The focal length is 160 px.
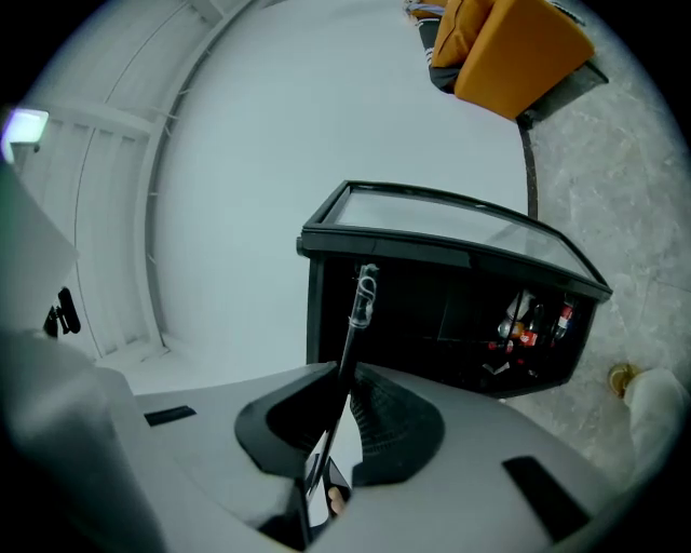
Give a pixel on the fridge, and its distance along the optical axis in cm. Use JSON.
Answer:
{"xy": [432, 291], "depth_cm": 58.1}

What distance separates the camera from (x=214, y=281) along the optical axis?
2.729ft

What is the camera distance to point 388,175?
61.3 cm

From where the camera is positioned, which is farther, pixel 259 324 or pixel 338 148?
pixel 259 324

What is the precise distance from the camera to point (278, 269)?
2.482 ft

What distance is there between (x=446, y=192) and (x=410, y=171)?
21.1 cm

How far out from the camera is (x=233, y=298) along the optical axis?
2.712 feet

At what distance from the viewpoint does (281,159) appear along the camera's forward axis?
655mm

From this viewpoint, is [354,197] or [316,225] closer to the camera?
[316,225]

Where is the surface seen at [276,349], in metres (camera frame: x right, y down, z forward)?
(-0.386, 0.396, 0.833)

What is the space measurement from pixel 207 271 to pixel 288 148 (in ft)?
2.759

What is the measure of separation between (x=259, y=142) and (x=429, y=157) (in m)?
0.841

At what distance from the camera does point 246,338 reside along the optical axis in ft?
2.811

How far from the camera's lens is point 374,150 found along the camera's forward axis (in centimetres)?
59.8

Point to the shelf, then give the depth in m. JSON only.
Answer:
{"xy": [416, 313], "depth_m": 0.605}

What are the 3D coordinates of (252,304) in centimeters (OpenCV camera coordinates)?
(-51.0, 13.7, 81.1)

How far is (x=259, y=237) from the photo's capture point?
2.432ft

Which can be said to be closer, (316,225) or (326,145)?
(316,225)

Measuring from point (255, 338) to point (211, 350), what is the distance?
500 mm
